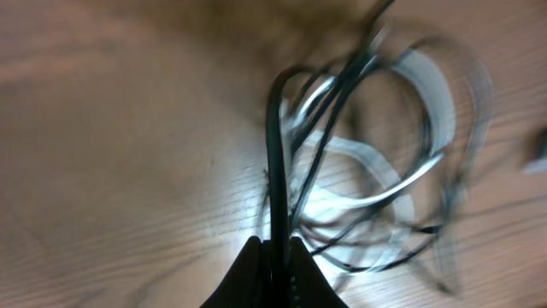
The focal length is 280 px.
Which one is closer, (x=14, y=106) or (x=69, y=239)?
(x=14, y=106)

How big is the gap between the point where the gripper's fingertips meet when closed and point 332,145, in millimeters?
154

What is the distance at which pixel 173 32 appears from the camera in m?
0.21

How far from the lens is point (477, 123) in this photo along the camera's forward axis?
0.24 m

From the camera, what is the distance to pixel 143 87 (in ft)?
0.71

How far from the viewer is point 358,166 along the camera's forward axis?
0.24 metres

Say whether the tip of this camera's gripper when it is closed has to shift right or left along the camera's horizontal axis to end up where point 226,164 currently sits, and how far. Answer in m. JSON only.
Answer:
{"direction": "left", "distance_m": 0.040}

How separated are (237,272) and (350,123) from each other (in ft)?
0.62

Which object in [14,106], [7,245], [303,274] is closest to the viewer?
[303,274]

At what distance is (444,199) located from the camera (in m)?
0.26

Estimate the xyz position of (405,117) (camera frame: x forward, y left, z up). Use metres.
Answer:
(0.235, -0.110, 0.031)

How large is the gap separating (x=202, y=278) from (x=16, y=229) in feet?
0.54

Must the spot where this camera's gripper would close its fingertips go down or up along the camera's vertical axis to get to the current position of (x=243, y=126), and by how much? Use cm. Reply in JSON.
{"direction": "up", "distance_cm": 5.7}

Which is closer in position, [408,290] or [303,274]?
[303,274]

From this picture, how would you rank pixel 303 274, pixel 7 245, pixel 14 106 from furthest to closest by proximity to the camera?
pixel 7 245 → pixel 14 106 → pixel 303 274

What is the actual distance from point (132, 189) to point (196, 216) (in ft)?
0.19

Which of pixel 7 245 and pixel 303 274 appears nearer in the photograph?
pixel 303 274

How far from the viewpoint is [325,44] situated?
0.714 ft

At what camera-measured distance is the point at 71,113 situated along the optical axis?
218mm

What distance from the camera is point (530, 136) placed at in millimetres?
246

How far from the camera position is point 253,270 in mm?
69

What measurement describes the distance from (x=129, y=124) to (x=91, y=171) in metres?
0.05

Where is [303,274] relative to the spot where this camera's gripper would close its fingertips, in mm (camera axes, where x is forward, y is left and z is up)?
(-29, -8, 5)

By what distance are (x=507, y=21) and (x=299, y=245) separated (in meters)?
0.26

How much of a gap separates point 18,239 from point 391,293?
34.8cm

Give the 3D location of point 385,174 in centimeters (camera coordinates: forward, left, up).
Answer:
(24.5, -9.7, -1.8)

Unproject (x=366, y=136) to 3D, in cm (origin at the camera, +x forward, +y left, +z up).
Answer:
(23.6, -7.7, 1.5)
